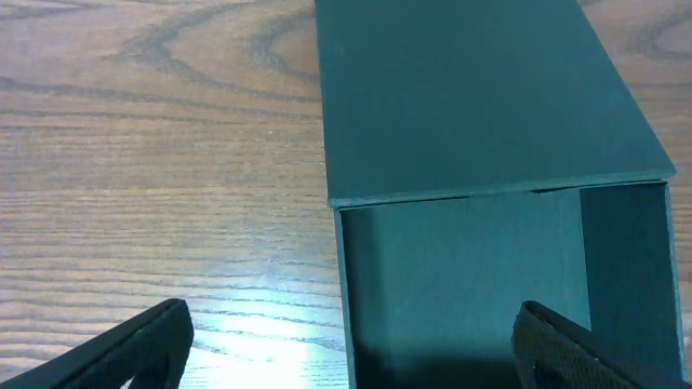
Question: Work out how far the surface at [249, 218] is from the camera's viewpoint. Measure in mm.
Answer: 279 mm

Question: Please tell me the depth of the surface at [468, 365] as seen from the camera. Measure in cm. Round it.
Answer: 28 cm

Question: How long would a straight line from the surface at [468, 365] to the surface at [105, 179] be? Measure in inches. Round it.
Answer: 13 in

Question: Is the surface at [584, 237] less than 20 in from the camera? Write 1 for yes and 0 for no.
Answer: 1

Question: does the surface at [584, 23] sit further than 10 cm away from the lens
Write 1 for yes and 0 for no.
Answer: 1

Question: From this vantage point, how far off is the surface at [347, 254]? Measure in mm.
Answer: 276 mm

